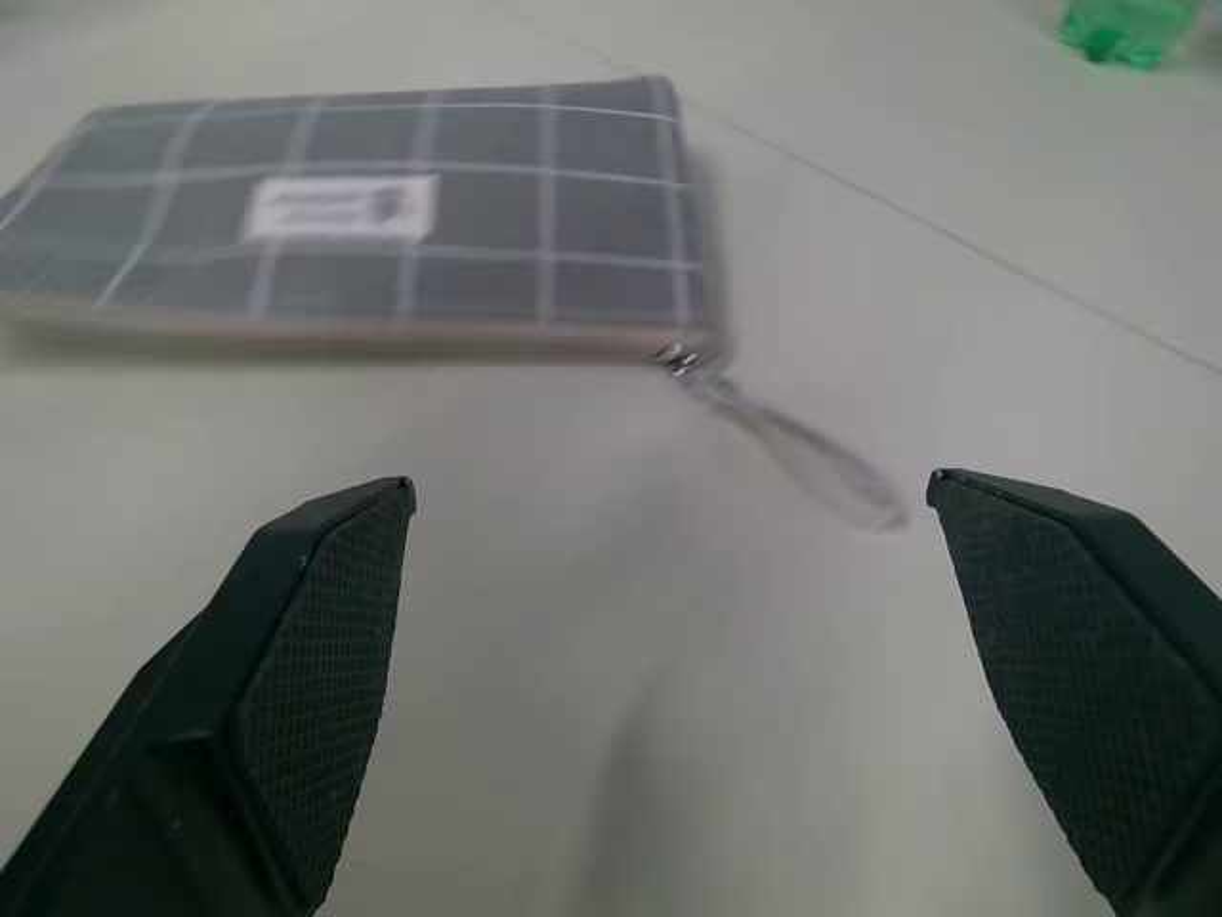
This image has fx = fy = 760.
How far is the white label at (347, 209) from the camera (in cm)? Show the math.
Actual span ≈ 5.6 cm
Edges: (249, 209), (434, 209)
Apparent span = 434 - 249 = 185 px
Distance = focal length × actual span / apparent span = 760 × 5.6 / 185 = 23.0 cm
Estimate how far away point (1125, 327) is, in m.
0.253
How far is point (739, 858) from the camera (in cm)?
13.4
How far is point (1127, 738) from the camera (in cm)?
6.4
